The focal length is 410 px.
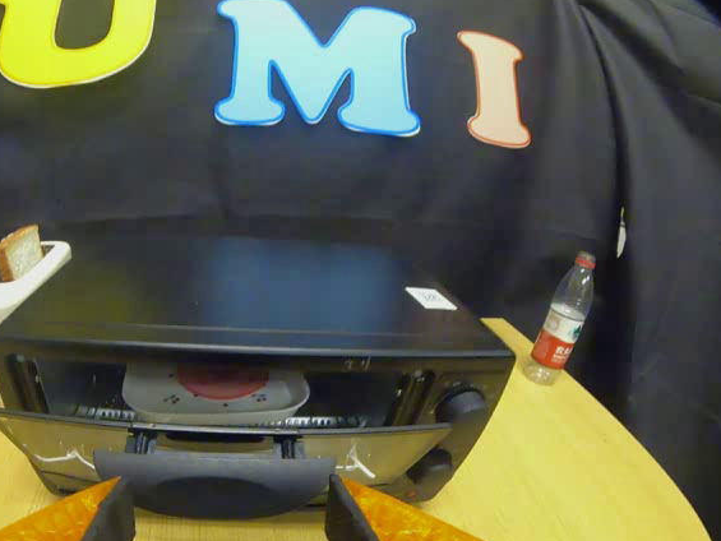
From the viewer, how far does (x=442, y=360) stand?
23.9 cm

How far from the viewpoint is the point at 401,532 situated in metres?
0.099

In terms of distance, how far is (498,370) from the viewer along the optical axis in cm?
25.5

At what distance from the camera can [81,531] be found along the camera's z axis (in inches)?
2.88

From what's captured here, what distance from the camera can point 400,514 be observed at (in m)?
0.111

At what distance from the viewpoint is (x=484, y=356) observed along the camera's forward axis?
249mm

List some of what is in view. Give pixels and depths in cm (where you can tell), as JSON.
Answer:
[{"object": "black toaster oven", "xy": [241, 361], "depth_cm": 20.4}, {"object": "water bottle", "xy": [563, 317]}, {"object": "round wooden table", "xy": [560, 490]}]

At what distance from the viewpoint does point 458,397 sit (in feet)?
0.817
